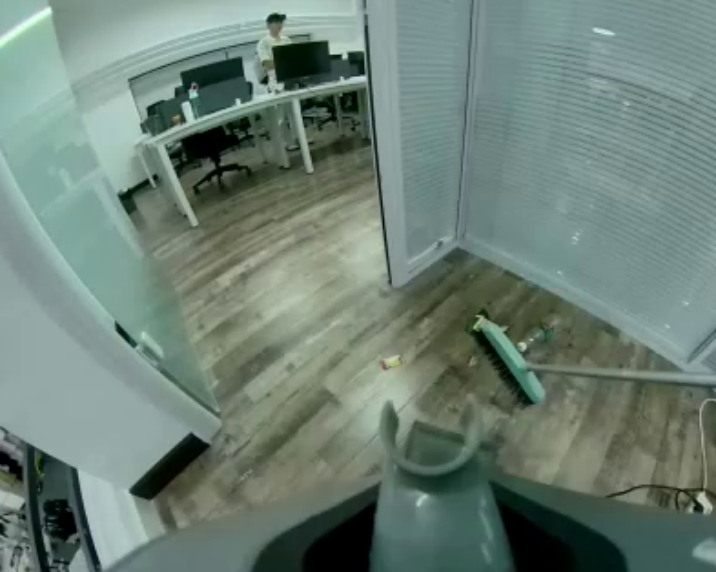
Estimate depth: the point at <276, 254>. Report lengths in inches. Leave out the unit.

65.0

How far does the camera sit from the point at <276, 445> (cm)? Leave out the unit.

78.5

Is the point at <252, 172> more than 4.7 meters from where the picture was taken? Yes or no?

No.

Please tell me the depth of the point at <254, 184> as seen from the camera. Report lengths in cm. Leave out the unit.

281.7

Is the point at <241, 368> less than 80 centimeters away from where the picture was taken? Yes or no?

No.

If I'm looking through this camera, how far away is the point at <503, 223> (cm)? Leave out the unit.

115.0

